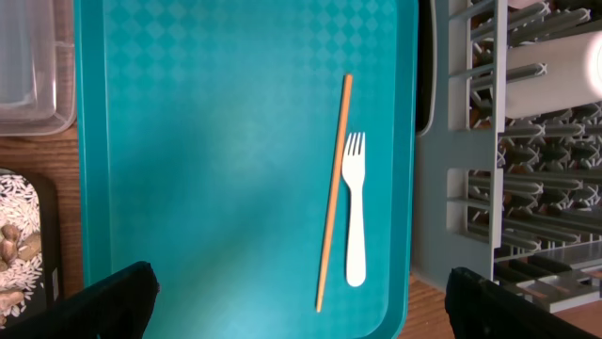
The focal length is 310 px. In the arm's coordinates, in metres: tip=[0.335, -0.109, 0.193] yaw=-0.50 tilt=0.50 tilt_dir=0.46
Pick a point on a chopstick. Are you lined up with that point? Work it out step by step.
Chopstick: pixel (343, 116)
Where the gripper would land: (236, 195)
Gap right in the picture ≈ 0.105 m
Gap up in the picture ≈ 0.078 m
Picture right, in the arm's axes = (cos(yaw), sin(yaw)) = (cos(-0.50), sin(-0.50)) = (0.878, -0.479)
Picture up, in the arm's axes = (-sin(yaw), cos(yaw)) = (0.479, 0.878)
Move = gap right × picture right + gap up × picture up = 0.105 × (0.878, -0.479) + 0.078 × (0.479, 0.878) = (0.130, 0.018) m
Target = tip + move = (0.335, -0.109) + (0.130, 0.018) = (0.465, -0.091) m
Distance to move = √(0.130² + 0.018²) = 0.131 m
Lined up (within 0.02 m)? 0.131 ≥ 0.02, so no
